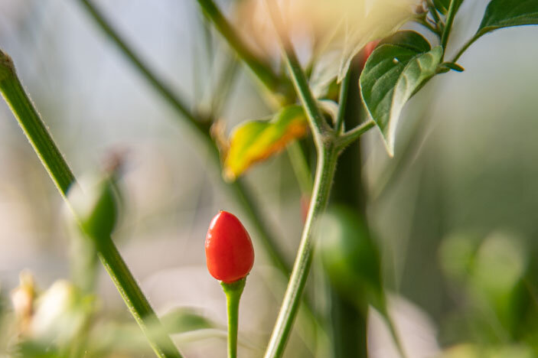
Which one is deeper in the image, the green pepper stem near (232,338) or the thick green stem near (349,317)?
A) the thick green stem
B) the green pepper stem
A)
